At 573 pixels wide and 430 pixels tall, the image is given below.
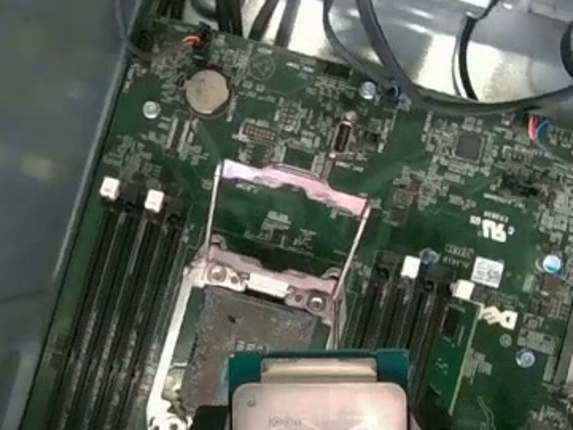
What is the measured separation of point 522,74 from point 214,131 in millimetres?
151

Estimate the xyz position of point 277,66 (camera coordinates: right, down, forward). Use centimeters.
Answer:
(-0.4, -6.9, 29.2)

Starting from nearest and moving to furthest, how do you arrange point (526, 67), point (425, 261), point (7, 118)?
1. point (7, 118)
2. point (425, 261)
3. point (526, 67)

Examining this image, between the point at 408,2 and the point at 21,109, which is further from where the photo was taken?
the point at 408,2

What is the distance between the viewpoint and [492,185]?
0.29m

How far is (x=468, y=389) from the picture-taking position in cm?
28.7

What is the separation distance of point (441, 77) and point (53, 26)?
18.1 centimetres

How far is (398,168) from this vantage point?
11.40 inches

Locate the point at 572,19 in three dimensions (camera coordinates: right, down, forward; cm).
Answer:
(14.2, -9.7, 30.8)

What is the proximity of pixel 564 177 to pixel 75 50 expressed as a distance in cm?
21.8

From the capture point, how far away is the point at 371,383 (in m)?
0.16

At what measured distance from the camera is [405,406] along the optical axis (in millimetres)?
157

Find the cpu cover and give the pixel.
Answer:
(292,199)

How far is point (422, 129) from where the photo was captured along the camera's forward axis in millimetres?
290

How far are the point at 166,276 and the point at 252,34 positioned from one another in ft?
0.40

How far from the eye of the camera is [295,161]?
290 millimetres

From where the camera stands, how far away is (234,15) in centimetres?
30.3

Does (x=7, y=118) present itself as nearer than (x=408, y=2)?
Yes
